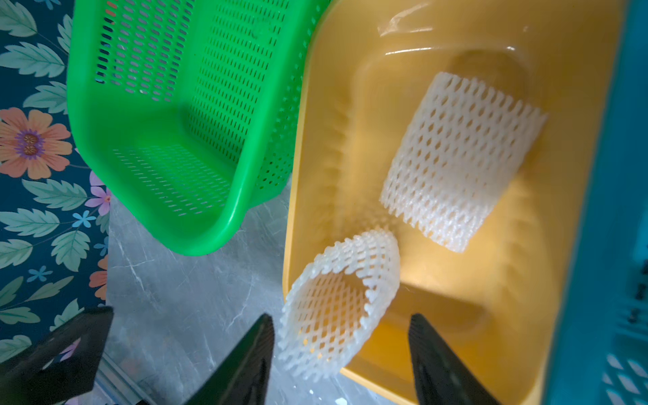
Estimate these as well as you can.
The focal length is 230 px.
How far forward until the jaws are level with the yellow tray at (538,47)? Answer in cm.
10.0 cm.
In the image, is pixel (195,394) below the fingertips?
Yes.
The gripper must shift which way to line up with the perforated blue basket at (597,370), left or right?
Right.
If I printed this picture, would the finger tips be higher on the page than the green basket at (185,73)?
No.
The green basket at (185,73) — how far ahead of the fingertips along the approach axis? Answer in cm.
26.9 cm.
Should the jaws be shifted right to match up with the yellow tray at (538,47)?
Yes.
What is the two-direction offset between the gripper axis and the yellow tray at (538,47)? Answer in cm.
Right by 12.3 cm and up by 10.3 cm.
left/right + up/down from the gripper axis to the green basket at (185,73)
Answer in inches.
Left by 7.8 in and up by 3.6 in.
